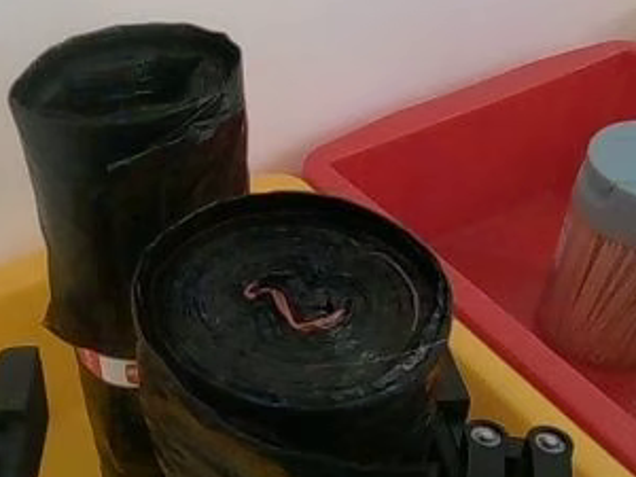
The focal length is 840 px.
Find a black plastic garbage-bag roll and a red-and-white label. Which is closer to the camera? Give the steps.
Black plastic garbage-bag roll: pixel (291, 310), depth ~ 11.8 cm
Red-and-white label: pixel (111, 369), depth ~ 20.4 cm
Compare the depths: 11.8 < 20.4
Answer: black plastic garbage-bag roll
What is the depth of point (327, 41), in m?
0.313
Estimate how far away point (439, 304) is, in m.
0.118
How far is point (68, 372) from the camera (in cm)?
29.2
